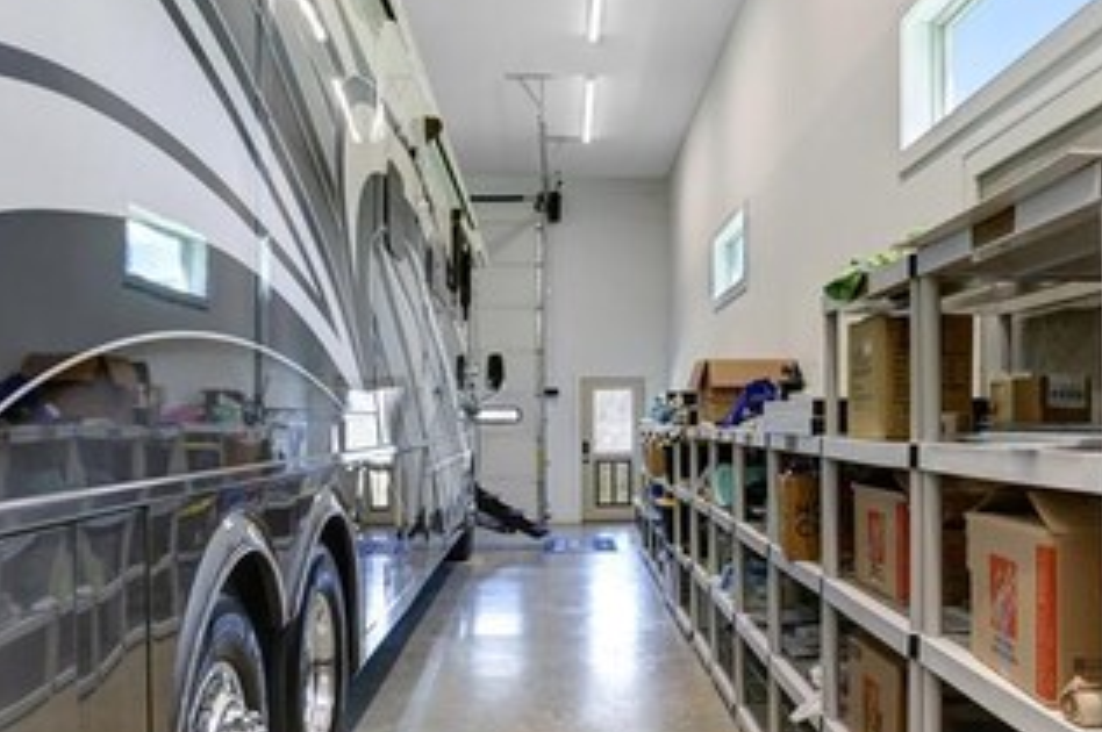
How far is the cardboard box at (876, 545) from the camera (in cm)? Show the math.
Edge pixels: (883, 487), (883, 599)
True size ≈ 28.3 cm
Size in pixels = 599 - 487 = 112 px
Focal length ≈ 1010 px
Distance = focal length * true size / size in pixels = 1010 * 28.3 / 112 = 255.2 cm
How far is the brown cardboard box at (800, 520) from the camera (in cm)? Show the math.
Edge pixels: (796, 468), (799, 561)
True size ≈ 30.9 cm
Size in pixels = sqrt((799 - 796)^2 + (561 - 468)^2) = 93 px
Distance = focal length * true size / size in pixels = 1010 * 30.9 / 93 = 335.6 cm
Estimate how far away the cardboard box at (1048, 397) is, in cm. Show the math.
Edge pixels: (988, 400), (1095, 398)
True size ≈ 26.8 cm
Size in pixels = sqrt((1095 - 988)^2 + (400 - 398)^2) = 107 px
Distance = focal length * true size / size in pixels = 1010 * 26.8 / 107 = 253.0 cm
